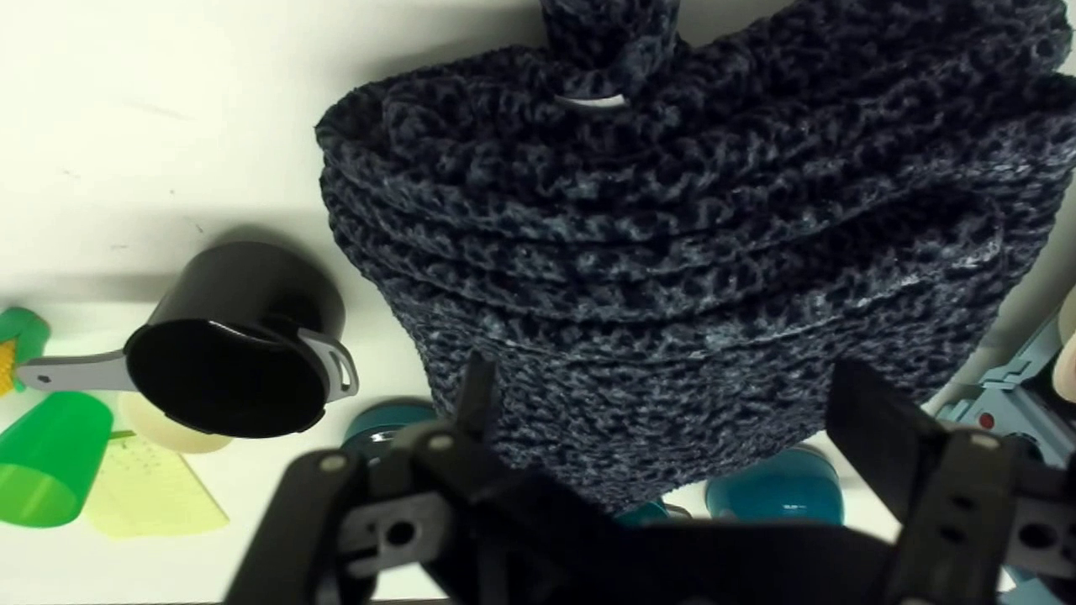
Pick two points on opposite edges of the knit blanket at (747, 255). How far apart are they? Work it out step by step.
Physical size ≈ 34.8 cm
Endpoints: (347, 255), (1036, 255)
Apparent size = 1036 − 347 = 689 px
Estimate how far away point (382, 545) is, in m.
0.113
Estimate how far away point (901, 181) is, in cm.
26.2
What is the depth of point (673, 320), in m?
0.261
